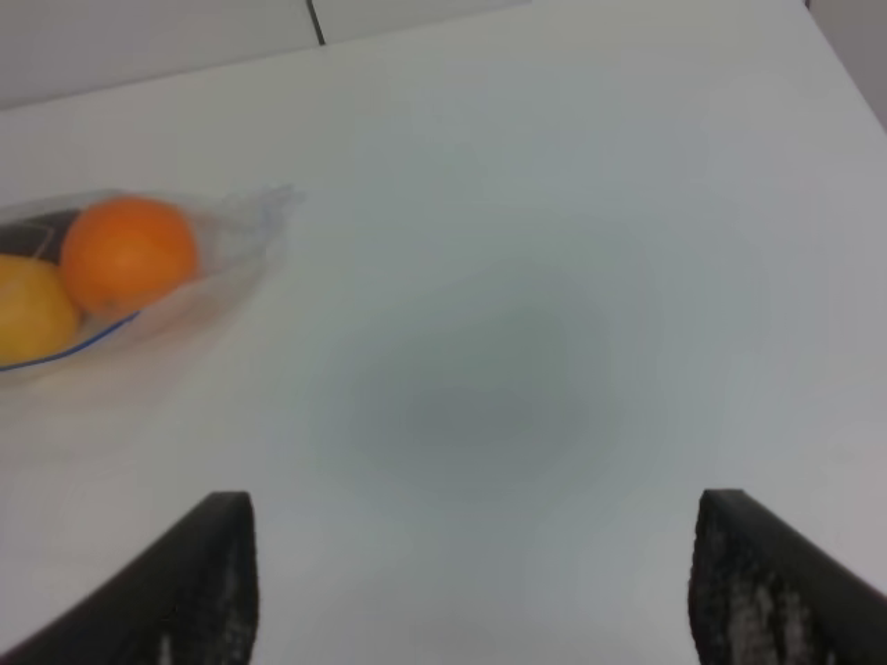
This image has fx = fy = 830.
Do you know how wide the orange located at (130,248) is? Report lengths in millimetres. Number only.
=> 76
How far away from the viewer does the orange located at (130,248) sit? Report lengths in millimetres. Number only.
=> 478
